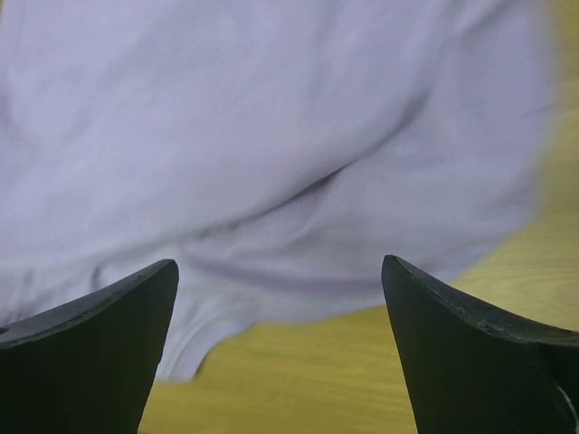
Estimate how far from the lens pixel (370, 130) is. Measure in millimeters. Answer in JSON. Answer: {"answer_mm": 244}
Need the farther of pixel (2, 232) and pixel (352, 403) from the camera. Answer in JSON. Answer: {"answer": "pixel (2, 232)"}
What distance is pixel (109, 55) from the camera at? Measure in millimeters. Answer in JSON. Answer: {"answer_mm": 286}
how far is pixel (254, 287) from pixel (370, 130) in real life
Measure in millimeters. Answer in JSON. Answer: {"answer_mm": 148}
Which has the lower depth value, pixel (532, 99) or pixel (254, 287)? Answer in JSON. Answer: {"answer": "pixel (532, 99)"}
Measure how far pixel (532, 99) and pixel (352, 403) are from each other. Measure in millimeters. Answer in JSON. Answer: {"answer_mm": 249}
How long would a straight line from pixel (200, 58) to pixel (109, 55) be? Measure in millimeters. Answer in JSON. Answer: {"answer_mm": 82}
